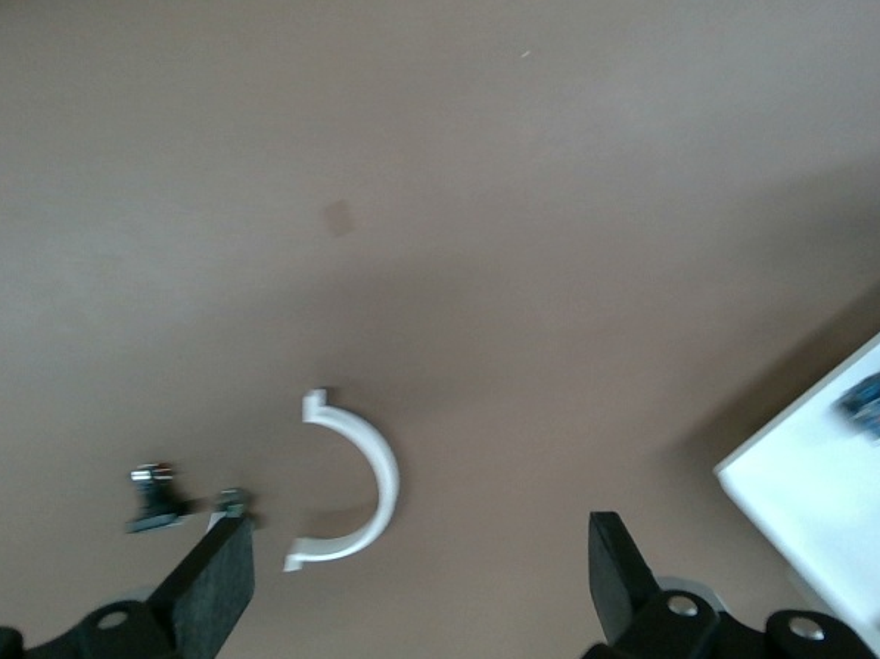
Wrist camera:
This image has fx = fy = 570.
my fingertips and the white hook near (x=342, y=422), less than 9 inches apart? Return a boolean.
false

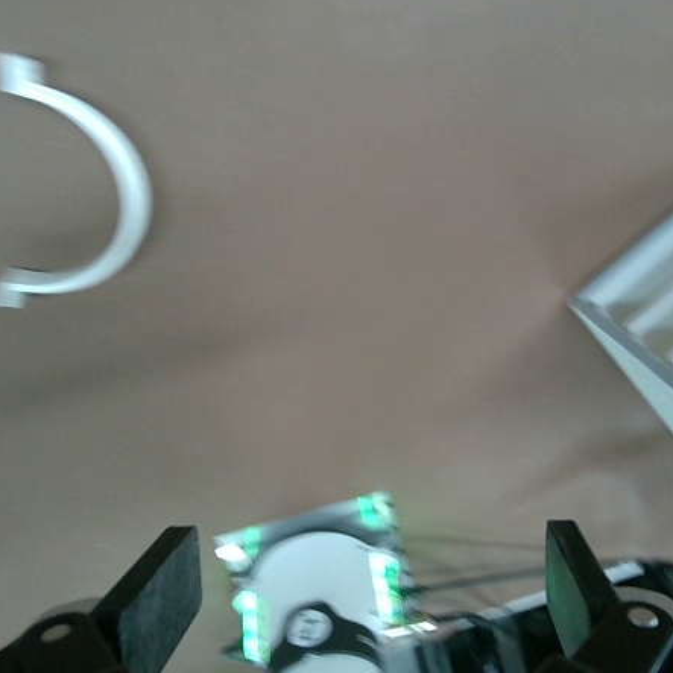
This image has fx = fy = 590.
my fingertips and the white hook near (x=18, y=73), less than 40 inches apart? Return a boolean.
true

